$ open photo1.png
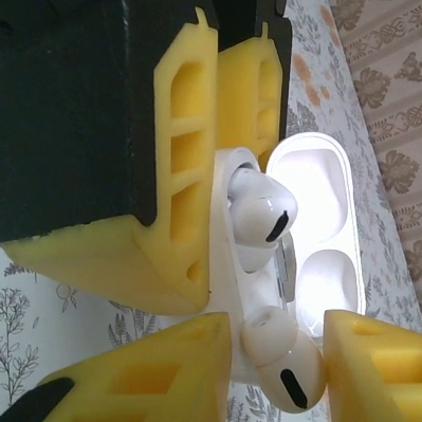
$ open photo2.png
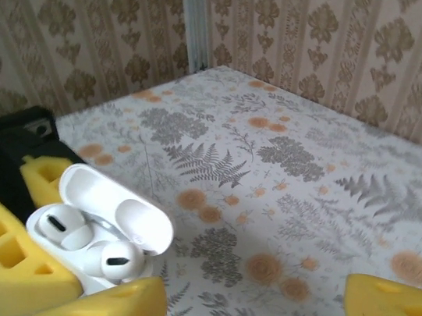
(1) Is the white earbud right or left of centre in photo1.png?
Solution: Right
